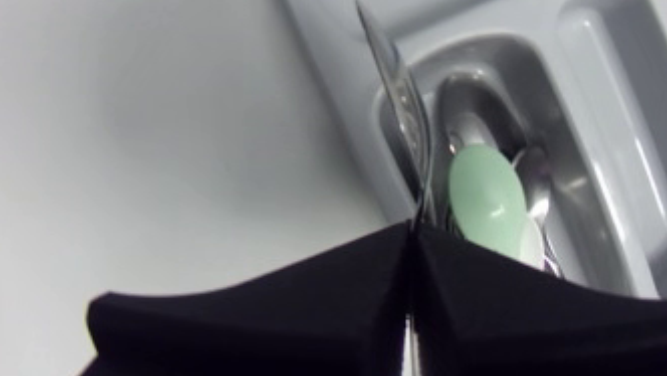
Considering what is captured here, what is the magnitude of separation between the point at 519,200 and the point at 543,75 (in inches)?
1.66

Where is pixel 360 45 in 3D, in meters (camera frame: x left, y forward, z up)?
(-0.008, 0.139, 0.045)

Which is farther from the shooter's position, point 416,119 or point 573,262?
point 573,262

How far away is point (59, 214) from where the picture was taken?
182mm

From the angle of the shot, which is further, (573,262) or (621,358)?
(573,262)

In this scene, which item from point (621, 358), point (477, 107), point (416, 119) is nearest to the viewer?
point (621, 358)

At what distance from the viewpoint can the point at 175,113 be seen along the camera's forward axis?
176mm

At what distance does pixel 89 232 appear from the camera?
0.182 metres

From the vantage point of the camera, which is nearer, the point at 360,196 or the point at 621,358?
the point at 621,358

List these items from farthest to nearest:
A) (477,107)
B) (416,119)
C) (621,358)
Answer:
(477,107) → (416,119) → (621,358)

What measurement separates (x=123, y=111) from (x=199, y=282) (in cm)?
7.6

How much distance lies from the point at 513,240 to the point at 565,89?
5.3 cm

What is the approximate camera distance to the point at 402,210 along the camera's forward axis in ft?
0.475

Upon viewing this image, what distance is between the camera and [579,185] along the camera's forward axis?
0.147 meters

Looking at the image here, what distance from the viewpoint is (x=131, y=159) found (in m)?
0.178

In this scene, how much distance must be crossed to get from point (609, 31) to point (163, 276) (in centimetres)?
20.8

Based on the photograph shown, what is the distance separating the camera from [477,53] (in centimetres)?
14.7

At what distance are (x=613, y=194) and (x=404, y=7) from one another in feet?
0.351

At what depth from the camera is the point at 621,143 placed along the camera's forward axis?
6.31 inches

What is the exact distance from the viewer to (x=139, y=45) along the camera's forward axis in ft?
0.571

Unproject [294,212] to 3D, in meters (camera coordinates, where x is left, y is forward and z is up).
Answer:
(0.015, 0.178, -0.010)

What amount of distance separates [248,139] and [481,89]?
0.300ft

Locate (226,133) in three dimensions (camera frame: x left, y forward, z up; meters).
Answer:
(0.043, 0.176, 0.020)
